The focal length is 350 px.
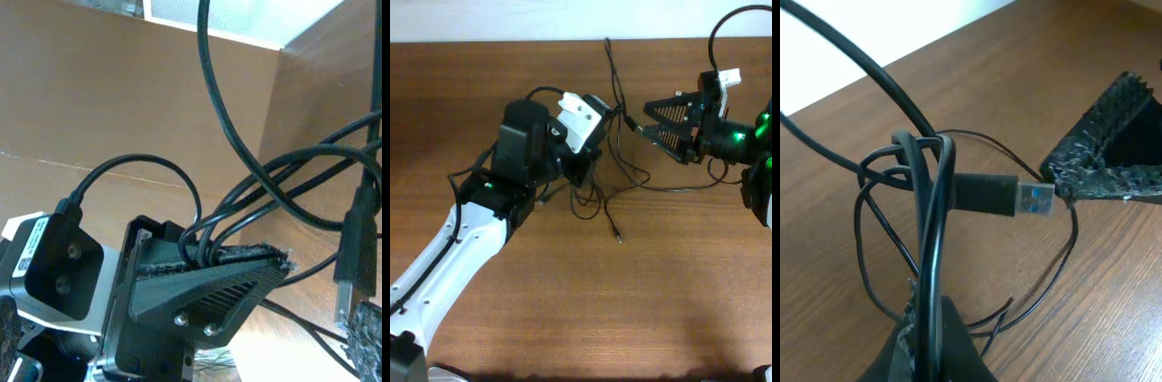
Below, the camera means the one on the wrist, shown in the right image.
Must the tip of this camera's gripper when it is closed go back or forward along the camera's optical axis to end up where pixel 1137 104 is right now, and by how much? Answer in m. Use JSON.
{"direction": "forward", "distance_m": 0.059}

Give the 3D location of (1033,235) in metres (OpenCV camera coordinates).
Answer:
(0.064, 0.047, 0.372)

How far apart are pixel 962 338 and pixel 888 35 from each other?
1.705 feet

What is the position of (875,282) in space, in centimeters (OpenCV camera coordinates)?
(-9.1, 8.7, 31.9)

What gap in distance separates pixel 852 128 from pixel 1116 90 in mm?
361

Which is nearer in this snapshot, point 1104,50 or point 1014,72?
point 1014,72

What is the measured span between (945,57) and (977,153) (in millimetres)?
216

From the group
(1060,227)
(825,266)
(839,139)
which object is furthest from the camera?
(839,139)

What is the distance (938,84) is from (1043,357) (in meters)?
0.388

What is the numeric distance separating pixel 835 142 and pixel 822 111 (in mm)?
64

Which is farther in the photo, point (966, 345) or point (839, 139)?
point (839, 139)

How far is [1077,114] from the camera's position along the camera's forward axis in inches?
19.89

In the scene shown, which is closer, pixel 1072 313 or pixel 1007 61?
pixel 1072 313

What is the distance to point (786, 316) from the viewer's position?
0.950 feet

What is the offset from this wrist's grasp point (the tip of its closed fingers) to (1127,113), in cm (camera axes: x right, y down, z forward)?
(7.5, -6.7, 5.6)

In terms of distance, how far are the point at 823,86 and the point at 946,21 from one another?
24.8 cm

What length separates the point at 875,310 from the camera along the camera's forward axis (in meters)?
0.304

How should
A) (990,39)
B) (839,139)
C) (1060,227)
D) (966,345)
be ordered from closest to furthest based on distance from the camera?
(966,345) → (1060,227) → (839,139) → (990,39)

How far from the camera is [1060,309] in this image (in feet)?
1.069

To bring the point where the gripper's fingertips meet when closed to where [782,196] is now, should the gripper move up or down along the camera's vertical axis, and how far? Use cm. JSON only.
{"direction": "up", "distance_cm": 2.7}

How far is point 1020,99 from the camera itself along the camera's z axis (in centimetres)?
51.3

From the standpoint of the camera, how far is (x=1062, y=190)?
125 mm

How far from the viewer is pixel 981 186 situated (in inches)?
4.85

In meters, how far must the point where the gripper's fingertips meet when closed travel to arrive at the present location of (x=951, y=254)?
0.255

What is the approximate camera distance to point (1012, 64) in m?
0.566

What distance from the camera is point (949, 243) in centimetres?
35.4

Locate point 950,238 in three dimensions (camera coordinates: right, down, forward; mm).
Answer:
(-22, 49, 358)
